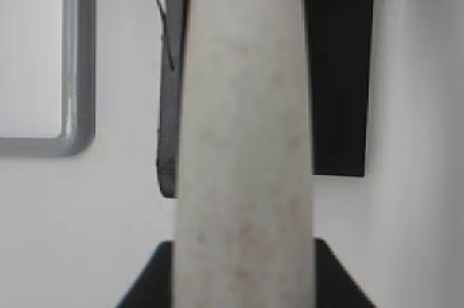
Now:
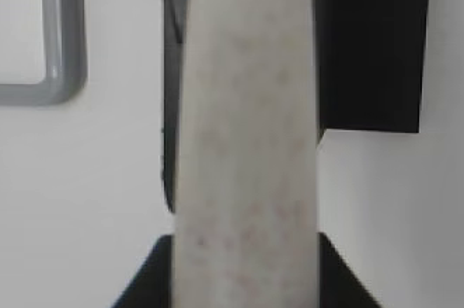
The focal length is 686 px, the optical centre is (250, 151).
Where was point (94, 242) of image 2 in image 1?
[93, 276]
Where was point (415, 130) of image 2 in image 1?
[361, 175]
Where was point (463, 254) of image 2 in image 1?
[406, 280]
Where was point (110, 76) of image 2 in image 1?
[113, 132]
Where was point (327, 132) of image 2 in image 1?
hidden
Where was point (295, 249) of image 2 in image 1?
moved
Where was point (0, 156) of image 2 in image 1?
[16, 200]
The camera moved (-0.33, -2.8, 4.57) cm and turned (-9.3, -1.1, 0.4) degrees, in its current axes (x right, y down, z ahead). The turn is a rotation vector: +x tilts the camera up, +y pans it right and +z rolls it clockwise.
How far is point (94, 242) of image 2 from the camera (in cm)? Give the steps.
Same point in image 1: (93, 276)
Lens distortion: small
With the camera's turn undone = (93, 276) rotated by (9.3, 1.1, -0.4) degrees = (110, 164)
Parallax in y = 164 - 242 = -78 px
Pixels from centre = 164 - 151 = 13 px
Depth = (focal length * move down - pixels from centre * move ahead) / parallax = (686 * (-2.8) - 13 * 4.57) / (-78) = (-1920.8 - 59.41) / (-78) = -1980.21 / (-78) = 25.4 cm
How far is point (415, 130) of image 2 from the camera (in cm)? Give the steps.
Same point in image 1: (361, 175)
Lens distortion: small
With the camera's turn undone = (361, 175) rotated by (9.3, 1.1, -0.4) degrees = (375, 62)
Parallax in y = 62 - 130 = -68 px
Pixels from centre = 62 - 151 = -89 px
Depth = (focal length * move down - pixels from centre * move ahead) / parallax = (686 * (-2.8) - (-89) * 4.57) / (-68) = (-1920.8 - (-406.73)) / (-68) = -1514.07 / (-68) = 22.3 cm
